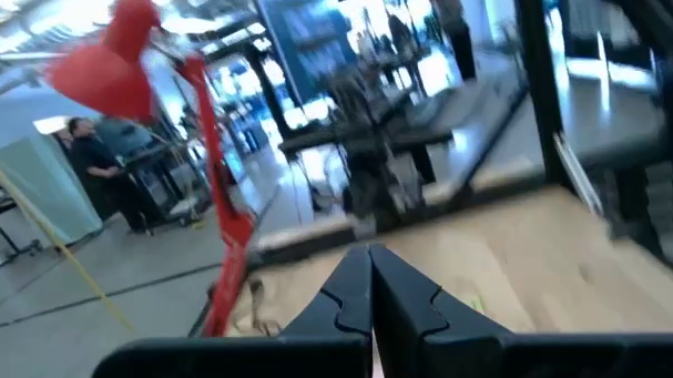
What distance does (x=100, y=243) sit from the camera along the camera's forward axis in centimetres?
497.7

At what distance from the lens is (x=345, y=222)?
90.4 cm

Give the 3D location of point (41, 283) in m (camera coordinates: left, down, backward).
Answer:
(3.527, 1.127, -4.186)

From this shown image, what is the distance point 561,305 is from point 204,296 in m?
2.538

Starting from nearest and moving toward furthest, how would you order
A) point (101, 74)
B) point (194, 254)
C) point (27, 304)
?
point (101, 74) < point (194, 254) < point (27, 304)

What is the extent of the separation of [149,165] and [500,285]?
4692mm

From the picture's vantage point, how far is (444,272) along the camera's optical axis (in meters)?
0.630

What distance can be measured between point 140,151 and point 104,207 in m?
1.610

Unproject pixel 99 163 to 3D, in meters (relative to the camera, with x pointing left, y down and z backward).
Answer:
(2.817, -0.303, -4.200)

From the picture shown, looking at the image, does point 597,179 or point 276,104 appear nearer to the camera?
point 597,179

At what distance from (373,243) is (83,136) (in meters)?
4.538

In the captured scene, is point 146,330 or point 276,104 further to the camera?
point 146,330

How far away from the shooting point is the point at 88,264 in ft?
14.028

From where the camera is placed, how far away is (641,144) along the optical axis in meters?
0.712

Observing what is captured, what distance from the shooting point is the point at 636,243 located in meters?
0.533

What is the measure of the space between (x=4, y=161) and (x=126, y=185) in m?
1.745

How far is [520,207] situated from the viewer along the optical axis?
72.2 centimetres

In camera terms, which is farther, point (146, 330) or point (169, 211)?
point (169, 211)

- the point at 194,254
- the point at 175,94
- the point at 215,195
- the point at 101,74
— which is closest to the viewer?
the point at 101,74

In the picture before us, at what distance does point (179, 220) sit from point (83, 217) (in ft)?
5.822

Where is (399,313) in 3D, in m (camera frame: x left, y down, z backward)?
(-0.012, 0.024, -0.070)

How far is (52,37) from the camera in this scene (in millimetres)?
4043

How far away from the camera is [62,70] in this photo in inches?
15.13
